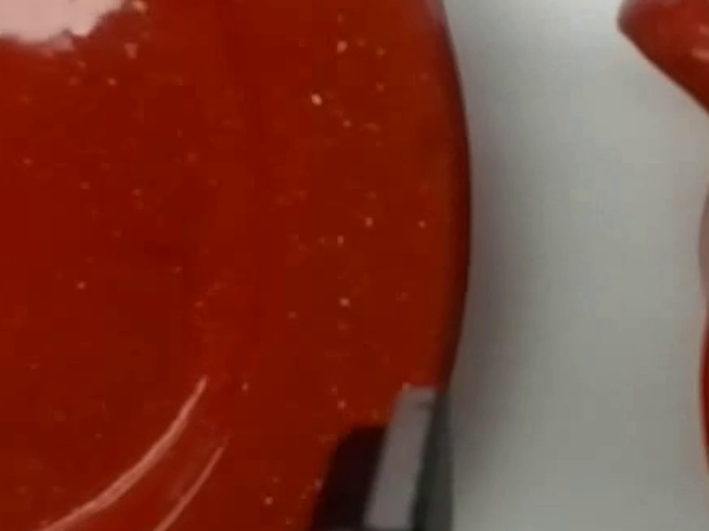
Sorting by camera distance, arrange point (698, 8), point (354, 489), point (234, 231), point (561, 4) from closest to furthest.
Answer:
point (354, 489)
point (698, 8)
point (561, 4)
point (234, 231)

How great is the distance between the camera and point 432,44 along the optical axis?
7.78 inches

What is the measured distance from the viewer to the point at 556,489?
23.1 cm

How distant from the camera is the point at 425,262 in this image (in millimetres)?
207

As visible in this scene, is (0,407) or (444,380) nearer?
(444,380)

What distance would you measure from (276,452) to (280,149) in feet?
0.187

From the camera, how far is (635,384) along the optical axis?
22.3 cm

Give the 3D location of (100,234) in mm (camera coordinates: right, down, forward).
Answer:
(-48, -6, 239)

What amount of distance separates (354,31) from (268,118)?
23mm

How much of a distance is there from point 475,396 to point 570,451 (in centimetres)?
2.2

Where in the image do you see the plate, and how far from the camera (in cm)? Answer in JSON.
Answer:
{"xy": [344, 129], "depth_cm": 20.8}

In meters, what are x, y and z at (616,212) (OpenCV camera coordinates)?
(0.049, -0.010, 0.217)

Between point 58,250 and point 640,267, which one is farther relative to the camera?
point 58,250

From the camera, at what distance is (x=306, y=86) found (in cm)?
20.9

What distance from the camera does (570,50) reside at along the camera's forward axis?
0.212m

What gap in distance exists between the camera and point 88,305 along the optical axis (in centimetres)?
24.3

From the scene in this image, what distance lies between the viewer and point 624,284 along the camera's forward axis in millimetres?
219
